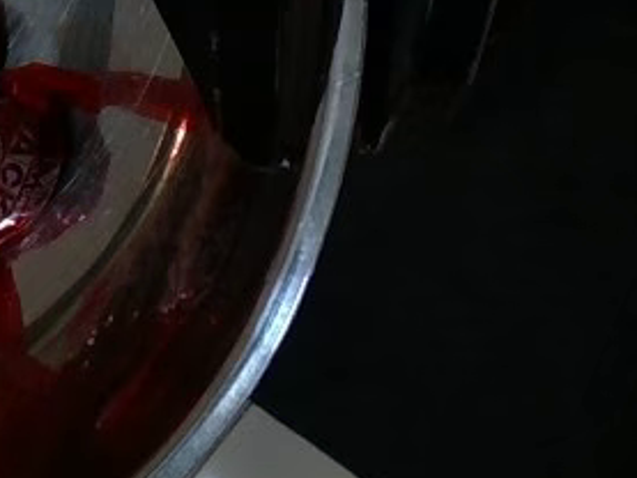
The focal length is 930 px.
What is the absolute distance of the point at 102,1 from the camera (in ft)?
0.463

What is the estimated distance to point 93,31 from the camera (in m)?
0.143

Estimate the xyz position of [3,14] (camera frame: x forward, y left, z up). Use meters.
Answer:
(0.147, 0.051, 0.036)

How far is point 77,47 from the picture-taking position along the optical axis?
0.477 feet

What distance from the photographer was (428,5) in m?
0.074

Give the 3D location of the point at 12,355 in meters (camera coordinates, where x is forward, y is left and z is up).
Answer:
(0.152, 0.051, -0.019)

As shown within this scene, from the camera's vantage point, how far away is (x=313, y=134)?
0.289ft

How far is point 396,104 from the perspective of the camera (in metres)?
0.084

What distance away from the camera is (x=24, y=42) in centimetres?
14.8

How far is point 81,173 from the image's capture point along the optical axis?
0.484 feet

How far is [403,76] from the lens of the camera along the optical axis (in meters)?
0.081

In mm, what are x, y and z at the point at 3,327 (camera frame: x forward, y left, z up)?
(153, 53, -15)
